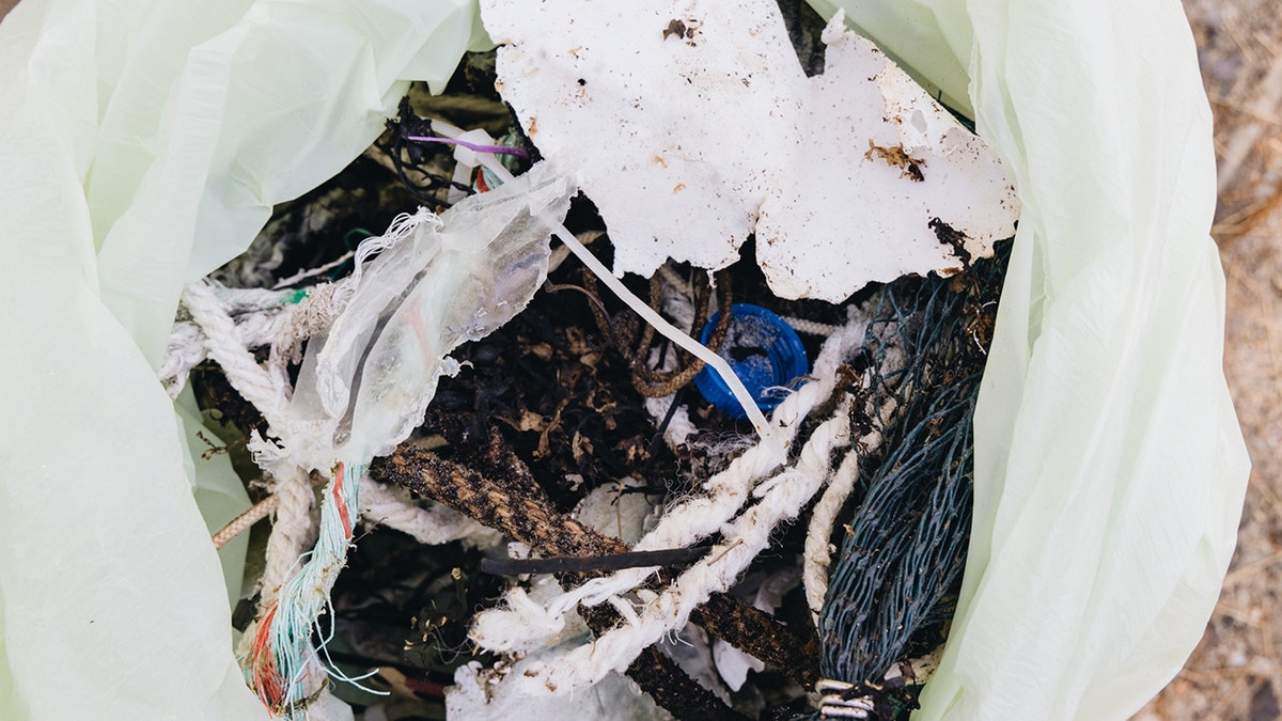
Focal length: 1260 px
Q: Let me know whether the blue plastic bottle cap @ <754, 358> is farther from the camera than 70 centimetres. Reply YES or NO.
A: NO
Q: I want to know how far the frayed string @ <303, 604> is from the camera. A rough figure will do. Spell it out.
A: thirty-four centimetres
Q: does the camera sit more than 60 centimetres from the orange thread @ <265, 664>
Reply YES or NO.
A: NO
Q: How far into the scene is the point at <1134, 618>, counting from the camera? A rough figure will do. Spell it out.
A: thirty-two centimetres
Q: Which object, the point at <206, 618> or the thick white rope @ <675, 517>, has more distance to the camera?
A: the thick white rope @ <675, 517>
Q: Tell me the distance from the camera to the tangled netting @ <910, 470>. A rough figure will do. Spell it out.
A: thirty-four centimetres
